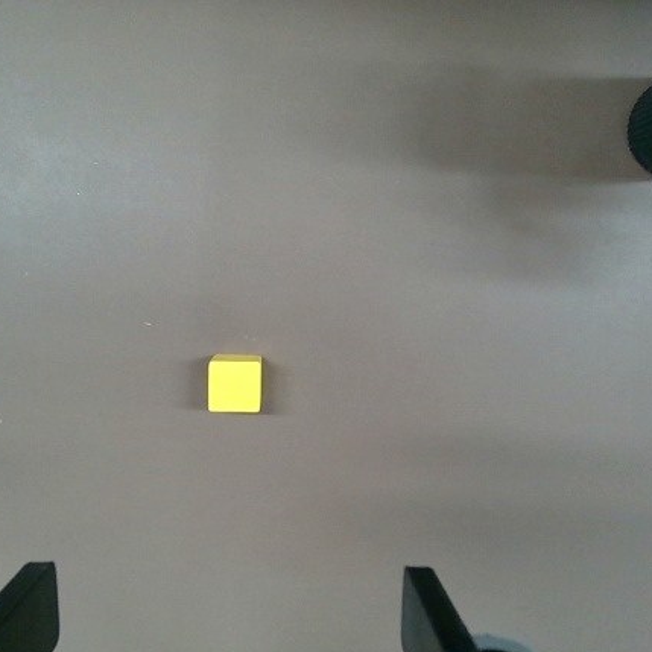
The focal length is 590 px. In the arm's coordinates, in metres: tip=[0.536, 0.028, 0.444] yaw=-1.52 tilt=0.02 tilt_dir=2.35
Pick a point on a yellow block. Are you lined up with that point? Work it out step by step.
Yellow block: at (234, 383)
Spot straight below the gripper: (264, 370)
Error right in the picture ≈ -0.028 m
Error up in the picture ≈ -0.006 m
Picture right, in the arm's axes = (cos(yaw), sin(yaw)) = (cos(-1.52), sin(-1.52)) = (0.051, -0.999)
Picture up, in the arm's axes = (-sin(yaw), cos(yaw)) = (0.999, 0.051)
Move = error right × picture right + error up × picture up = -0.028 × (0.051, -0.999) + (-0.006) × (0.999, 0.051) = (-0.007, 0.028) m
Target = tip + move = (0.536, 0.028) + (-0.007, 0.028) = (0.529, 0.056) m
Length of the move = √((-0.007)² + 0.028²) = 0.029 m
Lined up (within 0.02 m)? 0.029 ≥ 0.02, so no
